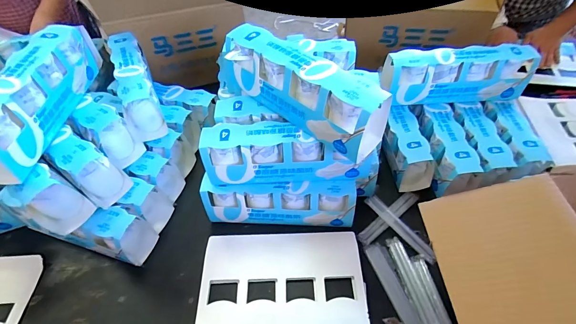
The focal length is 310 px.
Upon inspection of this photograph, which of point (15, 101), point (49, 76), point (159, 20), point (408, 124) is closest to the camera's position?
point (15, 101)

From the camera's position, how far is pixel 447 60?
572mm

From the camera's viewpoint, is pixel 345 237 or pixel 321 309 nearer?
pixel 321 309

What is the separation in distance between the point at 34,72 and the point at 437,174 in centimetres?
68.9

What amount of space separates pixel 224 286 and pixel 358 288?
22.3cm

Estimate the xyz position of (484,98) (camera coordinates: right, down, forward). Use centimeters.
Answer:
(39.7, -12.8, 62.9)

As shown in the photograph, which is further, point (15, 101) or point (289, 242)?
point (289, 242)

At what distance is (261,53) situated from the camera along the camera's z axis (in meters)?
0.452

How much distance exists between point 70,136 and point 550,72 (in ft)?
3.690

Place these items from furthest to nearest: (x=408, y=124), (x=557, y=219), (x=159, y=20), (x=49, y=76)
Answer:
(x=159, y=20) → (x=408, y=124) → (x=49, y=76) → (x=557, y=219)

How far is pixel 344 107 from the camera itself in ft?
1.286

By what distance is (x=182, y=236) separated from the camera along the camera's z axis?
1.950 feet

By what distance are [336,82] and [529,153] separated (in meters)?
0.402

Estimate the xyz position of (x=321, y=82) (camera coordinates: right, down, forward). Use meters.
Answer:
(0.043, -0.103, 0.405)

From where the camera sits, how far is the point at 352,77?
0.404 metres

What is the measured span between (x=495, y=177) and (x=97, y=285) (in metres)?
0.744

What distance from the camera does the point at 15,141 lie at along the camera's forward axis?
422 mm

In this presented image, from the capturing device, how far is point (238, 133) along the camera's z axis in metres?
0.486

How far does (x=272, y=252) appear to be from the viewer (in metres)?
0.547

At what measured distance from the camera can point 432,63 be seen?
1.880ft

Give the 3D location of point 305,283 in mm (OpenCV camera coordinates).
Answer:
(29, 204, 524)

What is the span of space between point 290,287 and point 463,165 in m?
0.367
